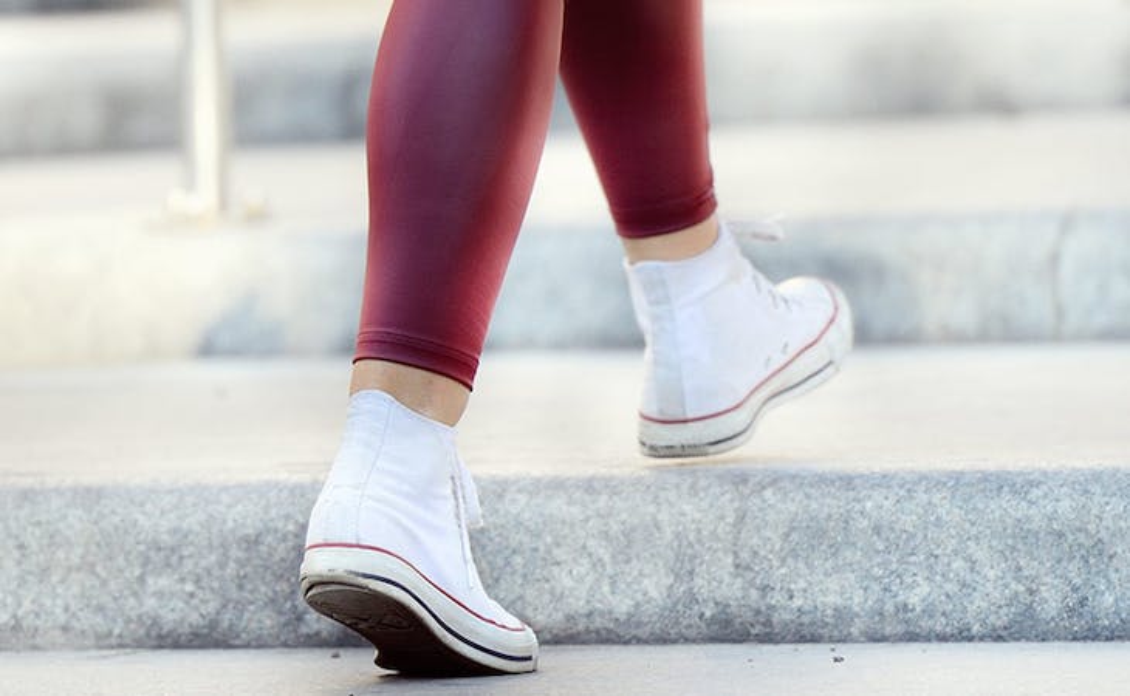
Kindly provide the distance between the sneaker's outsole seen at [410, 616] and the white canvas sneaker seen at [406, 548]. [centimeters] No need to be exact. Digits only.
5
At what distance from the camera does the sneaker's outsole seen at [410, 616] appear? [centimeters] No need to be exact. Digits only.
208
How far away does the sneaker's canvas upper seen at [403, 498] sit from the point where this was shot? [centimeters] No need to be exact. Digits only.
208
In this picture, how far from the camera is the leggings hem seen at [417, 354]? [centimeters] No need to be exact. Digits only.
206
